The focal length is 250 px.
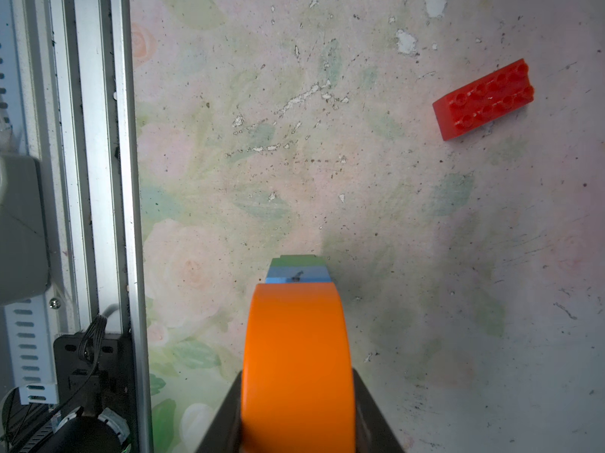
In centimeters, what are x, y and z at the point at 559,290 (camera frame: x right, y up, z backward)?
(25.4, -6.0, -26.3)

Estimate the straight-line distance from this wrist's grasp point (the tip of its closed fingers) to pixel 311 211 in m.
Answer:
0.158

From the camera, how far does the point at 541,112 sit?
0.243 metres

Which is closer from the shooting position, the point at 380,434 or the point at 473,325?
the point at 380,434

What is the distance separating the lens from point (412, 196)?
0.242 metres

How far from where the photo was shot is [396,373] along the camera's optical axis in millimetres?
261

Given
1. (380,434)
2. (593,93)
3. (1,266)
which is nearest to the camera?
(380,434)

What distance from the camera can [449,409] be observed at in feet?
0.885

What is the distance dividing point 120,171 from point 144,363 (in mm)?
176

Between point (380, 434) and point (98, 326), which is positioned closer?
point (380, 434)

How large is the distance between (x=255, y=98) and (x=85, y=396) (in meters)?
0.309

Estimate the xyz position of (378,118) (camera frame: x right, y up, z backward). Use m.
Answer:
(0.067, 0.089, -0.233)

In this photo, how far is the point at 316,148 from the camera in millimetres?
232

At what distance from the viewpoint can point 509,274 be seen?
0.845 feet

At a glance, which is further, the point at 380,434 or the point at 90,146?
the point at 90,146

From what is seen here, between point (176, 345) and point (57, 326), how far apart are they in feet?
0.379

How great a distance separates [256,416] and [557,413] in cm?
38.0

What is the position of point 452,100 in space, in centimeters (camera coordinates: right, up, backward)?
(12.2, 9.5, -21.7)

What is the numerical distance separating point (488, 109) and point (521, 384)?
260mm

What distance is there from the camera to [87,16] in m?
0.209

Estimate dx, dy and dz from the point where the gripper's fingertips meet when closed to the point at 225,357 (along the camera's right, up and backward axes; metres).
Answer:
(-0.073, -0.069, -0.155)

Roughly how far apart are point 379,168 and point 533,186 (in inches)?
5.77

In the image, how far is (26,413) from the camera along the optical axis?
0.242m

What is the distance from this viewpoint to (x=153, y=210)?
0.749ft

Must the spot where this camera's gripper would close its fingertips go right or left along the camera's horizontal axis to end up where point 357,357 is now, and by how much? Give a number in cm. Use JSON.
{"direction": "right", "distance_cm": 5.9}

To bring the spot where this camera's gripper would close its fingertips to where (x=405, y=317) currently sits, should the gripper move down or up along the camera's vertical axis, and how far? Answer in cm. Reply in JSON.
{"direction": "down", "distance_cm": 3.1}

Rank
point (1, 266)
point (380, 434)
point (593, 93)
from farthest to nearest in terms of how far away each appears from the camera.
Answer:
point (593, 93), point (1, 266), point (380, 434)
